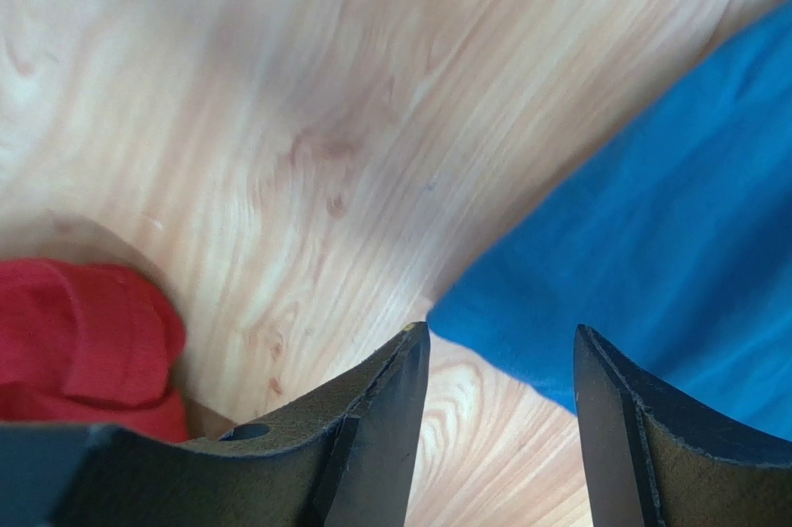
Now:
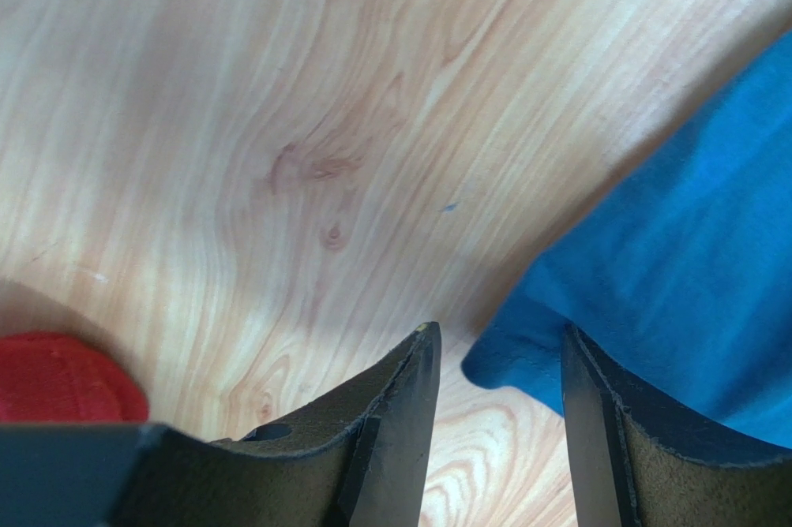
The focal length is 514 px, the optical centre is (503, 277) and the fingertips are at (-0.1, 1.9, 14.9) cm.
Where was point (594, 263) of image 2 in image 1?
[541, 249]
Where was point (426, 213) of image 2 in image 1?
[409, 191]
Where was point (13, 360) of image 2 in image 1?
[92, 280]
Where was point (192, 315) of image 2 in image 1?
[224, 262]
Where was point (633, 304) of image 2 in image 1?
[572, 285]
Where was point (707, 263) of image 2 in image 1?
[635, 255]
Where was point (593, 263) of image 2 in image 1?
[540, 249]
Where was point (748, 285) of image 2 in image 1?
[669, 278]
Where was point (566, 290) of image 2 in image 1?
[519, 270]
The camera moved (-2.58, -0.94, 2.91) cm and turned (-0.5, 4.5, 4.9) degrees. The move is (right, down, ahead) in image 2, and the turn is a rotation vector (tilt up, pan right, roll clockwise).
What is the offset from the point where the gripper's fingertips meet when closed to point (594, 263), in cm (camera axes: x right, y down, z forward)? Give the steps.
In image 1: (541, 249)
Lens distortion: small
Without the rotation = (541, 249) rotated by (0.5, -4.5, -4.9) degrees = (498, 243)
Disparity in x = 498 - 594 = -96 px
Pixels from centre = 498 - 503 = -5 px
Depth = (focal length * move right - pixels from centre * move ahead) / disparity = (514 * (-2.58) - (-5) * 2.91) / (-96) = (-1326.12 - (-14.55)) / (-96) = -1311.57 / (-96) = 13.7 cm
Right of the camera = (x - centre x) * depth / focal length = (594 - 503) * 13.7 / 514 = 2.4 cm
Down from the camera = (y - centre y) * depth / focal length = (263 - 277) * 13.7 / 514 = -0.4 cm
Offset = (right, down, depth) - fingertips = (2.4, -0.4, 13.7) - (-0.1, 1.9, 14.9) = (2.5, -2.3, -1.2) cm
Between the fingers? no
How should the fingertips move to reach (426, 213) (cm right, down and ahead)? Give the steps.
In image 1: (409, 191)
Lens distortion: small
Without the rotation = (409, 191) rotated by (0.5, -4.5, -4.9) degrees = (359, 195)
Disparity in x = 359 - 426 = -67 px
Pixels from centre = 359 - 503 = -144 px
Depth = (focal length * move right - pixels from centre * move ahead) / disparity = (514 * (-2.58) - (-144) * 2.91) / (-67) = (-1326.12 - (-419.04)) / (-67) = -907.08 / (-67) = 13.5 cm
Right of the camera = (x - centre x) * depth / focal length = (426 - 503) * 13.5 / 514 = -2.0 cm
Down from the camera = (y - centre y) * depth / focal length = (213 - 277) * 13.5 / 514 = -1.7 cm
Offset = (right, down, depth) - fingertips = (-2.0, -1.7, 13.5) - (-0.1, 1.9, 14.9) = (-1.9, -3.6, -1.4) cm
Between the fingers? no
